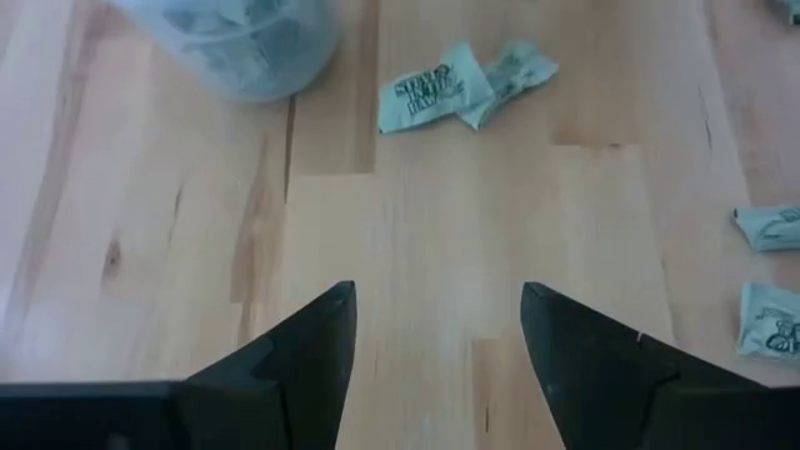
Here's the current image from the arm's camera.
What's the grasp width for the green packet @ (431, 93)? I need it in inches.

1 inch

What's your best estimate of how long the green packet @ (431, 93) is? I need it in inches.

2 inches

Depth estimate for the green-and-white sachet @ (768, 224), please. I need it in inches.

7 inches

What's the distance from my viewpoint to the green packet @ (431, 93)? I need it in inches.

8 inches

